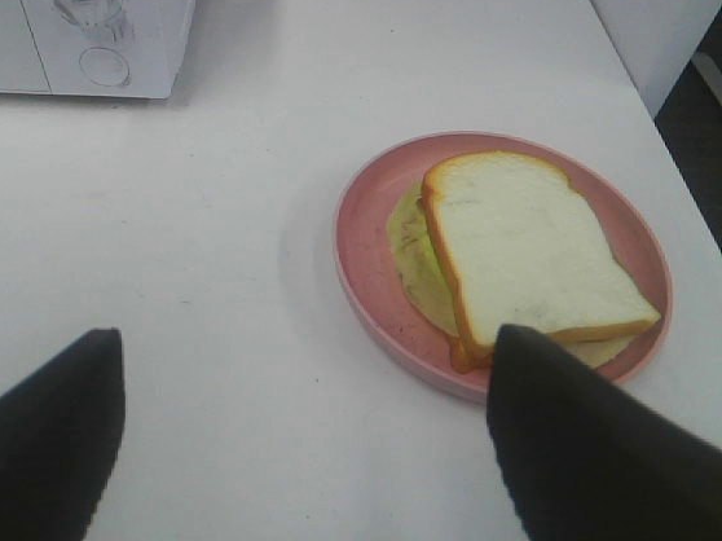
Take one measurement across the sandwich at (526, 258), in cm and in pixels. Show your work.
Physical size ≈ 12.3 cm
Edge pixels: (429, 321), (595, 215)
Size in the image = √((595 - 429)² + (321 - 215)²) = 197 px
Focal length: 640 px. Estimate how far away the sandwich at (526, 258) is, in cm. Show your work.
Distance from the camera = focal length · physical size / size in the image = 640 · 12.3 / 197 = 40.0 cm
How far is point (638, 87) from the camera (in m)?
0.58
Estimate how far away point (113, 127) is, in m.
0.51
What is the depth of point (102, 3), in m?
0.43
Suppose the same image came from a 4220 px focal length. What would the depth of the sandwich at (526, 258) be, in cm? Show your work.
Distance from the camera = focal length · physical size / size in the image = 4220 · 12.3 / 197 = 263.5 cm
